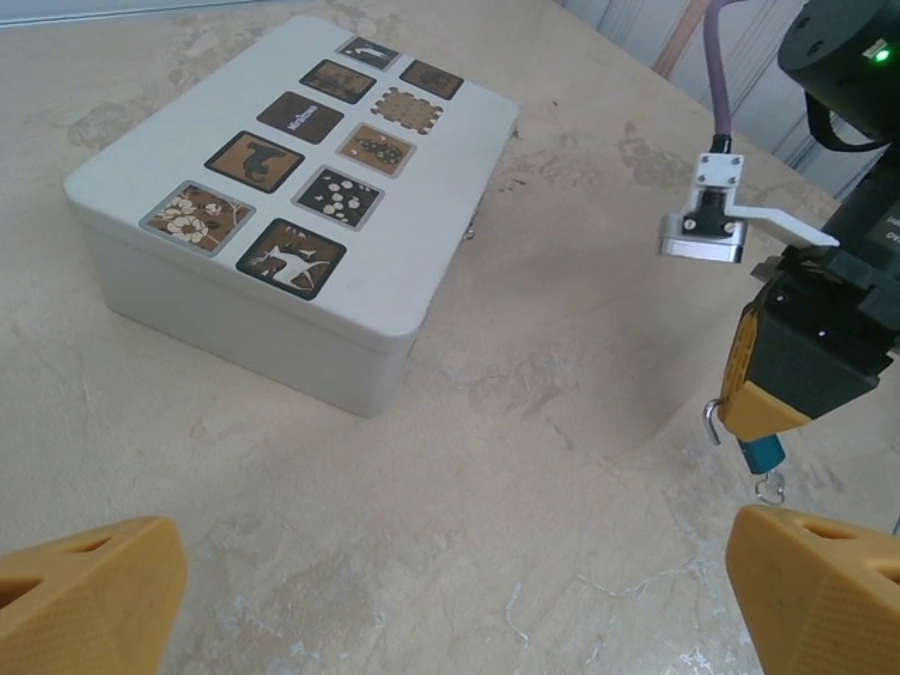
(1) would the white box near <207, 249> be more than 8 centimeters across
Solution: Yep.
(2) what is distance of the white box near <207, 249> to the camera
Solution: About 24.7 centimeters.
